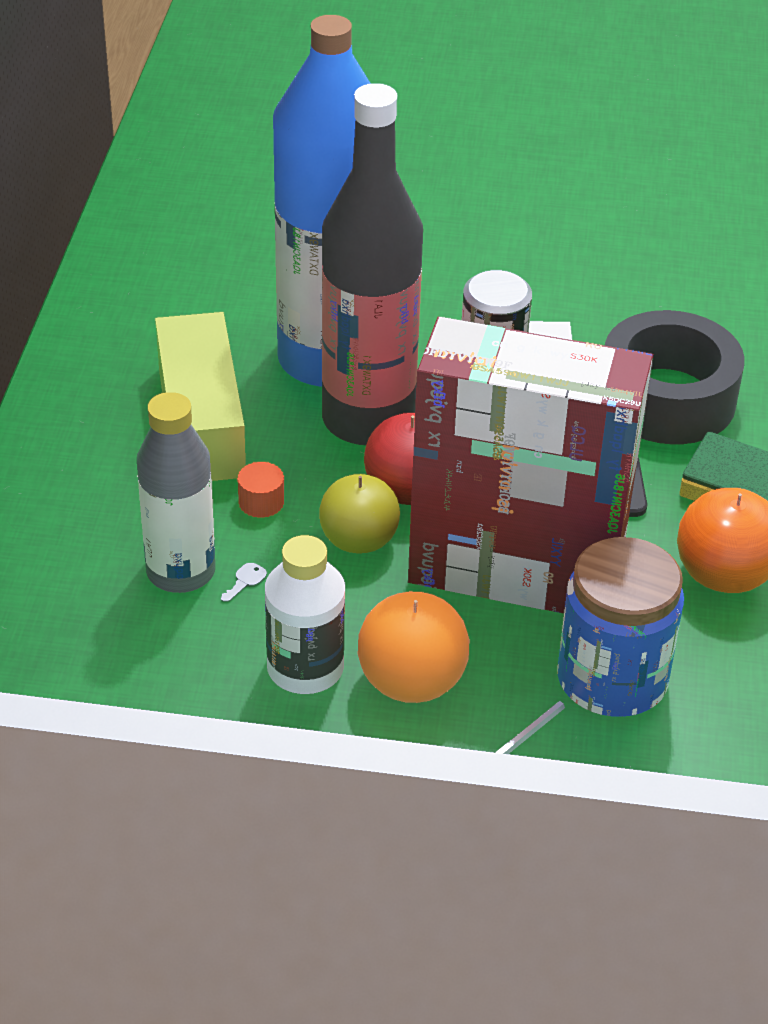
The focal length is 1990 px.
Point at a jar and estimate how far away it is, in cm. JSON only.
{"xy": [620, 626], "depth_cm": 133.2}
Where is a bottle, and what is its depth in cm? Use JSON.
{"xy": [175, 498], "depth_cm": 140.7}
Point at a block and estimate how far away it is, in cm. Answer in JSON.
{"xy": [206, 384], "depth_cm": 156.1}
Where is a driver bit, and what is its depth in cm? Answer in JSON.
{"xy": [532, 728], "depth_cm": 137.9}
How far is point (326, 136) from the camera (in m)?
1.482
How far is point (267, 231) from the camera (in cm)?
180.0
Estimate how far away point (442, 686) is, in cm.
137.0
